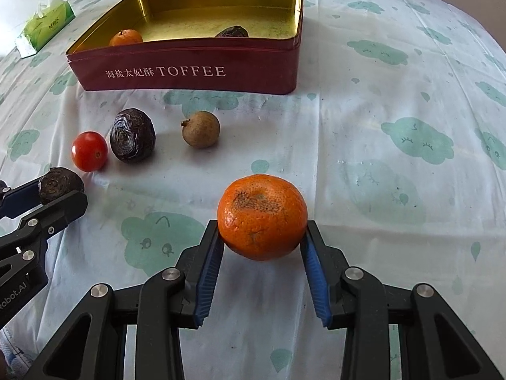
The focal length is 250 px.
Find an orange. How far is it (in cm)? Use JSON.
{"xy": [261, 209], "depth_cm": 10.0}
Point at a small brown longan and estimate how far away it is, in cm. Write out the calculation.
Location: (201, 130)
Edge pixels: (181, 131), (219, 127)
Apparent span = sqrt((219 - 181)^2 + (131 - 127)^2) = 38 px
Physical span ≈ 2.5 cm
Distance = focal length * physical span / apparent span = 250 * 2.5 / 38 = 16.4 cm
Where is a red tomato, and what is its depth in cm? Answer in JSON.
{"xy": [88, 148], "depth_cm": 14.6}
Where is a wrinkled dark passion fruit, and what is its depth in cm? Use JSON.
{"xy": [132, 137], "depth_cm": 14.9}
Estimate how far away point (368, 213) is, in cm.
14.2
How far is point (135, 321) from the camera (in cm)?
6.2
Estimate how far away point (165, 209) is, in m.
0.146
